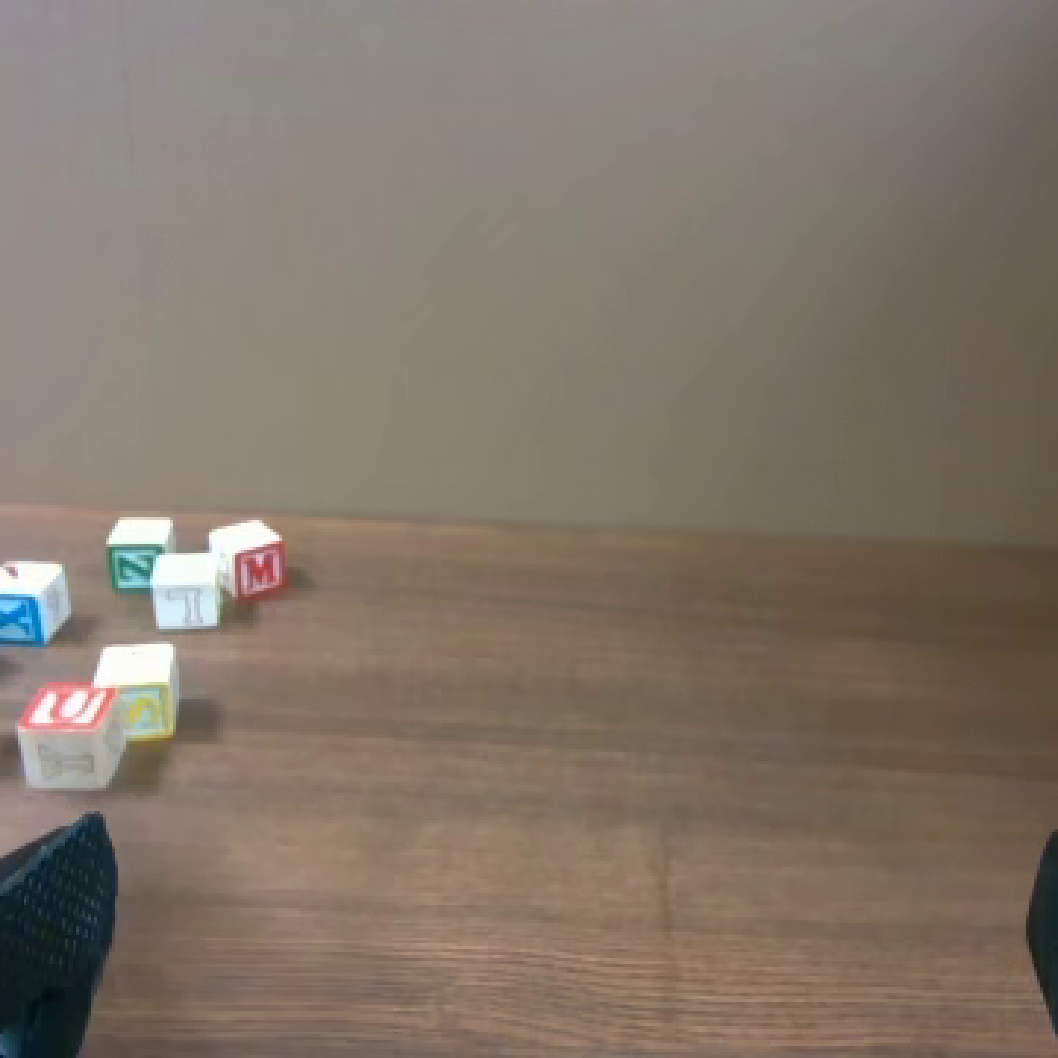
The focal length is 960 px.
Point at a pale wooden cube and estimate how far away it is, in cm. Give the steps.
Position in the image: (142, 662)
Opposite edges: (136, 645), (136, 739)
Apparent span = 739 − 645 = 94 px
True span ≈ 4.1 cm
Distance from the camera = focal length × true span ÷ apparent span = 960 × 4.1 ÷ 94 = 41.9 cm
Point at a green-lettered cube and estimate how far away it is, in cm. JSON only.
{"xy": [142, 539], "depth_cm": 52.2}
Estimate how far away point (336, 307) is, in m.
0.583
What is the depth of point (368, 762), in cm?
40.8
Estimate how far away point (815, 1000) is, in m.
0.314
